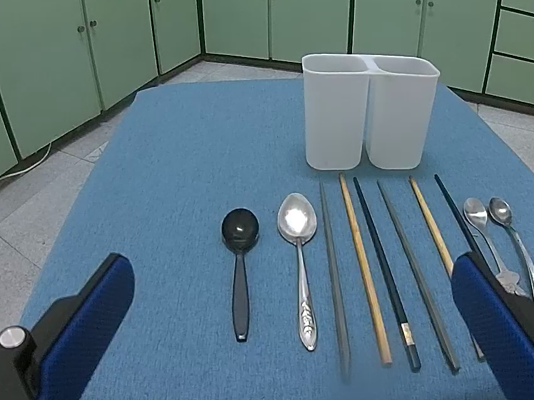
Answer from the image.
Prompt: If a robot used the spoon at (241, 228)'s position as its estimate of where the metal utensil at (501, 214) is, which way would that estimate be off in the image, right or left?
Response: Left.

Prompt: If the black-handled utensil at (376, 242) stays put and the metal utensil at (501, 214) is nudged so they touch, which way is the metal utensil at (501, 214) nudged, right or left, as the camera sees it?
Response: Left.

Prompt: Cropping steadily from the right border, which object starts losing pixels first: the black-handled utensil at (376, 242) or the spoon at (241, 228)?
Response: The black-handled utensil.

Prompt: From which side should air be blown at the white two-compartment utensil holder at (383, 92) to move it away from the photo's middle, right or left?
Response: Left.

